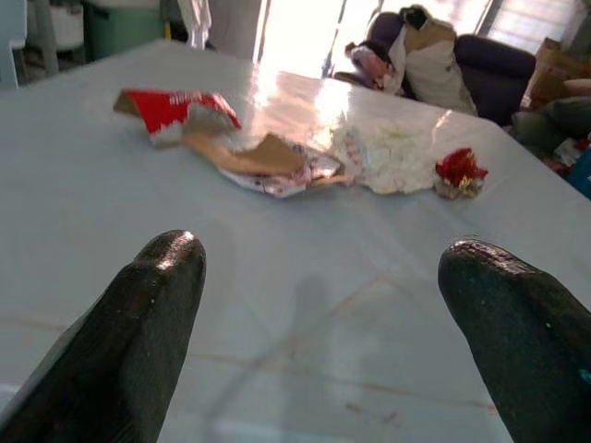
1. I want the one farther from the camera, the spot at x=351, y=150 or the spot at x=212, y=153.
The spot at x=351, y=150
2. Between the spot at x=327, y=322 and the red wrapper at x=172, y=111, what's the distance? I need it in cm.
About 26.4 centimeters
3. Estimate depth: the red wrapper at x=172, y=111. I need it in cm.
About 37.1 centimeters
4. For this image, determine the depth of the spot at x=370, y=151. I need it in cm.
About 44.9 centimeters
